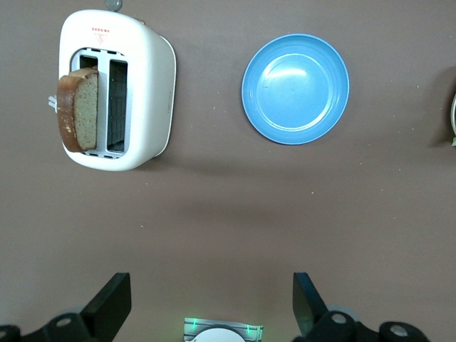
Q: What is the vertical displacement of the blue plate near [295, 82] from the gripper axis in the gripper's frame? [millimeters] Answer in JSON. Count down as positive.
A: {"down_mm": -204}
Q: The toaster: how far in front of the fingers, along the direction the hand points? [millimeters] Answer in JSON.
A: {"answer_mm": 228}
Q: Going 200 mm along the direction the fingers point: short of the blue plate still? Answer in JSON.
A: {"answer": true}
